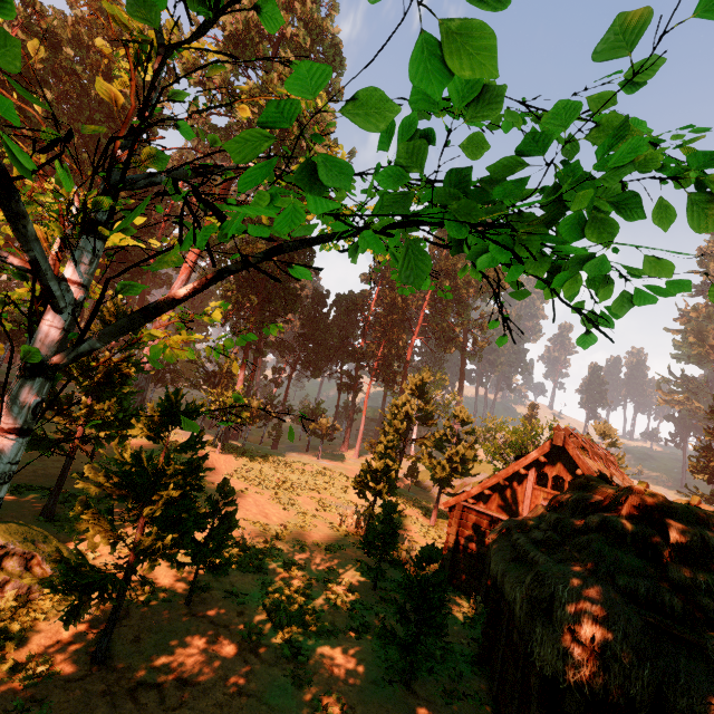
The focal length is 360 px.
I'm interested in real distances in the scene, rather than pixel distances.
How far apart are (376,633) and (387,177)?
1342 cm

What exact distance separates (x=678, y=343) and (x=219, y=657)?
299 ft

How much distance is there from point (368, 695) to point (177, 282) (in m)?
34.3

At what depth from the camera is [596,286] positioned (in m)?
3.20

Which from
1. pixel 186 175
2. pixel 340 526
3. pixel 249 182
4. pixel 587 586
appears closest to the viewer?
pixel 249 182

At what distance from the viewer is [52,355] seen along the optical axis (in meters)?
4.11

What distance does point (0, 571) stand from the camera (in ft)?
29.8

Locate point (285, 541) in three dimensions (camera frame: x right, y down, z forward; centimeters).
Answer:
(-352, 904, 1748)

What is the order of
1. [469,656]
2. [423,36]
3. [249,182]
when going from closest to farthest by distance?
[423,36]
[249,182]
[469,656]

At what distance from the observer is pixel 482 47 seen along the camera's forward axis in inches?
51.4

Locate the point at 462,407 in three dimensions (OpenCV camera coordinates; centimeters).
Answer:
(818, 394, 2769)

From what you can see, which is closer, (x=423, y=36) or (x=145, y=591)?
(x=423, y=36)

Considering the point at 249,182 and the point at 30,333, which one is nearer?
the point at 249,182

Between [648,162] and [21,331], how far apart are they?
42.7 m

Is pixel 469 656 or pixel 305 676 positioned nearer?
pixel 305 676

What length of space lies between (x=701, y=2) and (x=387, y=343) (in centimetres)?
5433

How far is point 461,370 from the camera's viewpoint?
66750 millimetres

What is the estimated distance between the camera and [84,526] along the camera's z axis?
7.95 metres

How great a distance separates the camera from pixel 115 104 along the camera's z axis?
4328mm

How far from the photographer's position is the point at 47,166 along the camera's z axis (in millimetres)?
34062

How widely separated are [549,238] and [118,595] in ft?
35.8

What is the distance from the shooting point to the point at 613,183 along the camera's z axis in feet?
7.90

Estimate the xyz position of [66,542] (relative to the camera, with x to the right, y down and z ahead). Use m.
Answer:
(-10.11, 6.46, 12.41)
